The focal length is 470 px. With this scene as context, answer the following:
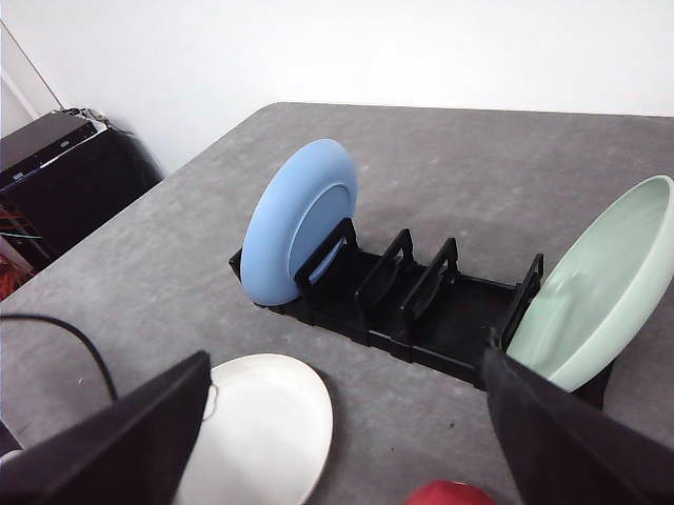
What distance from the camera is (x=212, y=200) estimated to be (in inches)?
33.49

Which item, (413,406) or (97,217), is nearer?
(413,406)

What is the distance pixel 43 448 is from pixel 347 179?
0.463 metres

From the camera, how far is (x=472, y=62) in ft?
2.505

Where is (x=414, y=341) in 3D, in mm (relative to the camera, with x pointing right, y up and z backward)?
(68, -90, -473)

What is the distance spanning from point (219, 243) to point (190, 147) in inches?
34.79

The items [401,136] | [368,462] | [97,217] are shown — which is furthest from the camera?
[97,217]

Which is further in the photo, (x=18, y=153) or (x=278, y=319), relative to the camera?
(x=18, y=153)

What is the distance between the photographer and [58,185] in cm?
156.3

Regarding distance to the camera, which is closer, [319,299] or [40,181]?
[319,299]

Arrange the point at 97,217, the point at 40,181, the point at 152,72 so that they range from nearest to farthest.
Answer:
the point at 152,72 → the point at 40,181 → the point at 97,217

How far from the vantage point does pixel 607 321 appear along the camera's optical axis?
0.277m

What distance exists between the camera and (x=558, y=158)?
25.45 inches

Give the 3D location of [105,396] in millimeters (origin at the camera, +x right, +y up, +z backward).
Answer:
(-284, -172, -566)

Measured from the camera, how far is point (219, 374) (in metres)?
0.516

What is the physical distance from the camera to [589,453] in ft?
0.258

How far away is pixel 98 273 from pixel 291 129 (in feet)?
1.479

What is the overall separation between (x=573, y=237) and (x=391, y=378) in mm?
262

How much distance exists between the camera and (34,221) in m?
1.540

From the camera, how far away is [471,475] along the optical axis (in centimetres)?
38.3

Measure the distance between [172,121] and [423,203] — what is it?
1.075m

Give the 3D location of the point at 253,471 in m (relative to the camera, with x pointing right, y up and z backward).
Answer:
(-0.085, -0.202, -0.438)

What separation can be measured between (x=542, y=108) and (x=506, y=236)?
29.3 cm
